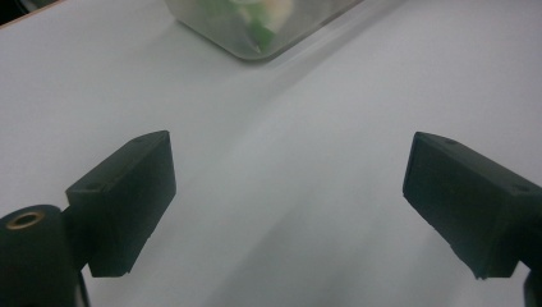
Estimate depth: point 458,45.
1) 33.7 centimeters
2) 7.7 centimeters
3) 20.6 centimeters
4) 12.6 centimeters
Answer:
3)
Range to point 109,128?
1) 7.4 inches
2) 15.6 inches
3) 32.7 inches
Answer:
1)
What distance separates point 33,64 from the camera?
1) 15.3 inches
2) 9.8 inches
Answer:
2)
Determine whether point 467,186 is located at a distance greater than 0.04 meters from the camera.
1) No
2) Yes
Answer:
2)
